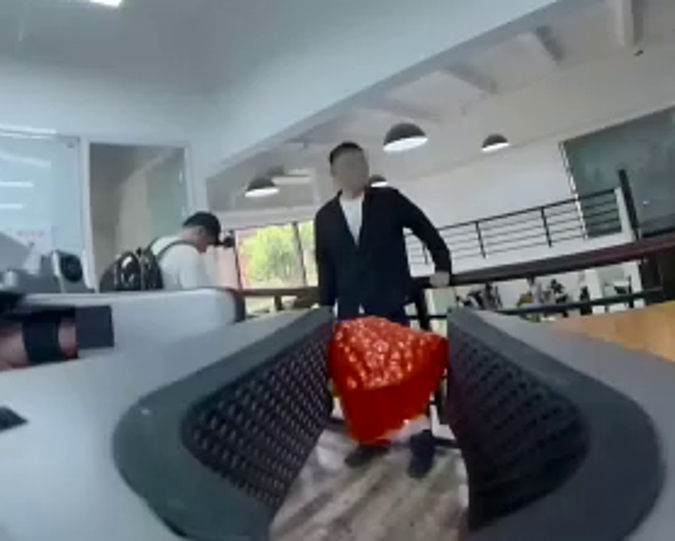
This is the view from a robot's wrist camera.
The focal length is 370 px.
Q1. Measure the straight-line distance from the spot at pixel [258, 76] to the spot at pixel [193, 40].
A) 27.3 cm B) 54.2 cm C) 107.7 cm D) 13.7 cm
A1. C

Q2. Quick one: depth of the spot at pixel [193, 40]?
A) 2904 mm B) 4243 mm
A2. A

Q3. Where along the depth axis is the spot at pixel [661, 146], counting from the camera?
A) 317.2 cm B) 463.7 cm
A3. B

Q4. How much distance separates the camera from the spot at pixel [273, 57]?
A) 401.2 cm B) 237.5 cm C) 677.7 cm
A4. B

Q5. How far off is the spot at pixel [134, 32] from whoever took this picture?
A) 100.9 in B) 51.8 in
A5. A

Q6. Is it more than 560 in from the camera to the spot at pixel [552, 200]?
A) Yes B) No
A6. B

